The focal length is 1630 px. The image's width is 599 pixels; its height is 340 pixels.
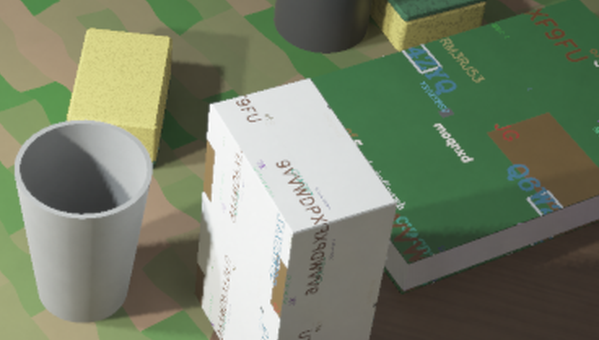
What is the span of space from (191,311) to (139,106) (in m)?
0.14

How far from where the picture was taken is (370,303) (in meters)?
0.88

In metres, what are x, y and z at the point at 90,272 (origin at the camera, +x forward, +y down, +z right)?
(0.914, 0.058, -0.118)

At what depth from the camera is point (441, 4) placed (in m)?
1.14

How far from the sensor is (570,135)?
1065 mm

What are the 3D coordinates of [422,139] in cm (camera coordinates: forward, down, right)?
(104.9, -2.0, 7.9)

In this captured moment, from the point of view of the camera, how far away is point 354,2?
1116 millimetres

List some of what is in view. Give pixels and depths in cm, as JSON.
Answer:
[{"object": "book", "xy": [513, 137], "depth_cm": 105.8}, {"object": "cup", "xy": [83, 184], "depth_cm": 95.2}]

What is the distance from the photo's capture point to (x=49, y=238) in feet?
2.93

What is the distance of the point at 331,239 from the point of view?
2.705 feet

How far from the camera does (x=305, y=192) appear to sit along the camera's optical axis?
2.711 feet

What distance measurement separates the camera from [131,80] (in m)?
1.05
